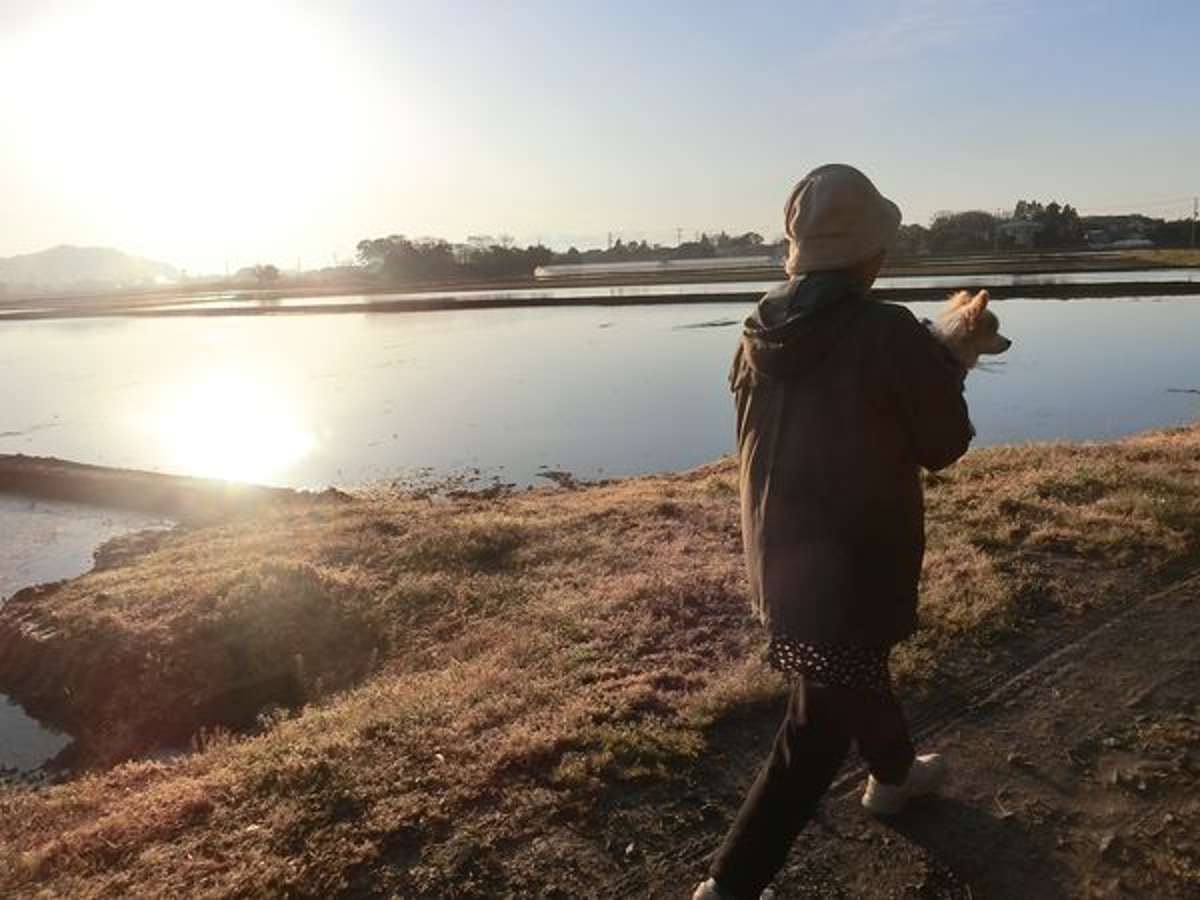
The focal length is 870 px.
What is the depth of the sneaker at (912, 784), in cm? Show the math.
Edges: (860, 802), (946, 769)
True size across the line of sight ~ 24.2 cm
Apparent size = sqrt((946 - 860)**2 + (802 - 769)**2) = 92 px
Depth = focal length * true size / apparent size = 870 * 24.2 / 92 = 228.8 cm
